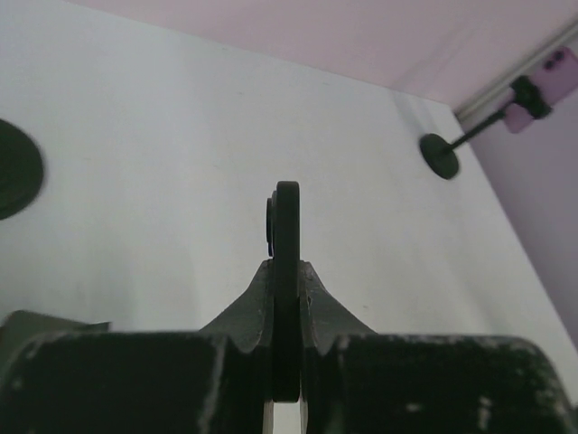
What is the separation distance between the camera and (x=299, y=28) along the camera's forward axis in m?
0.582

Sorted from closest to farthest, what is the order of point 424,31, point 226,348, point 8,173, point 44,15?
point 226,348 < point 8,173 < point 44,15 < point 424,31

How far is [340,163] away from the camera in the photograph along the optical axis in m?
0.590

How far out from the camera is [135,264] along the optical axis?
0.353 metres

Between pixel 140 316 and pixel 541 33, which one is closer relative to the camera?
pixel 140 316

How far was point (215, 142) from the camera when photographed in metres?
0.474

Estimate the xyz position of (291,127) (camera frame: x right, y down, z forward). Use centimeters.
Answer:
(-0.1, -14.7, 56.7)

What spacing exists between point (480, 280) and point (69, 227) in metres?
0.652

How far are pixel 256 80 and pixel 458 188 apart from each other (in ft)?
1.584

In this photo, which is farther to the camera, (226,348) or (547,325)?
(547,325)

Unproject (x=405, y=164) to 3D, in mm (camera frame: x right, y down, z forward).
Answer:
(224, -109, 693)

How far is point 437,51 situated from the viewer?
2.371ft

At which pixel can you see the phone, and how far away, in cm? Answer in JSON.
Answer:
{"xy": [287, 215], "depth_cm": 11.5}

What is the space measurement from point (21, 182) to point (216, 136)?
0.751 feet

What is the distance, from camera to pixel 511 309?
0.658m

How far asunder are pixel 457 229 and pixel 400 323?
0.281m

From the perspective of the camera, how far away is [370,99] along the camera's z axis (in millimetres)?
734

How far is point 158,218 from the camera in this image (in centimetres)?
38.6
